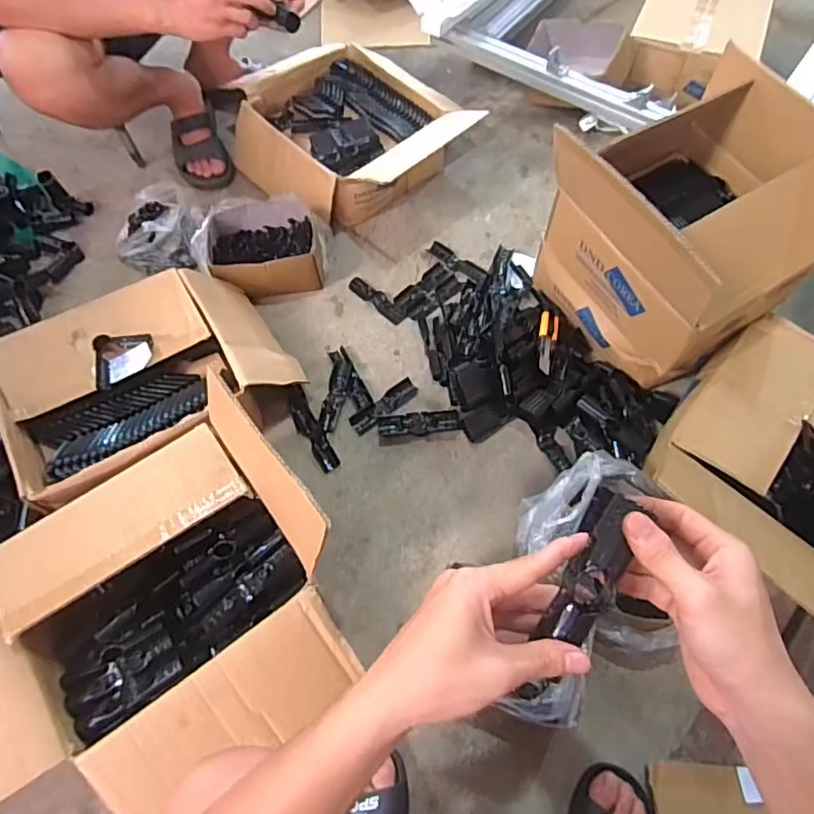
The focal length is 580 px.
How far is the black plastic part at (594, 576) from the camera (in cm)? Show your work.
Edge pixels: (625, 496), (562, 641)
Physical span ≈ 10.9 cm
Span in the image = √((625 − 562)² + (641 − 496)²) = 158 px
Depth = focal length × physical span / span in the image = 580 × 10.9 / 158 = 40.0 cm
